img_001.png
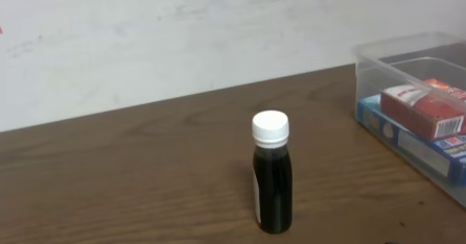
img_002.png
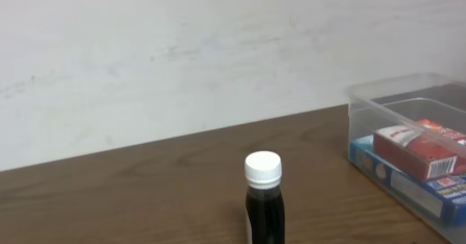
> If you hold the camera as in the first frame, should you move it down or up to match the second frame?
up
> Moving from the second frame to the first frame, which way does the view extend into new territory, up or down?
down
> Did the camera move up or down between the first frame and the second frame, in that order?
up
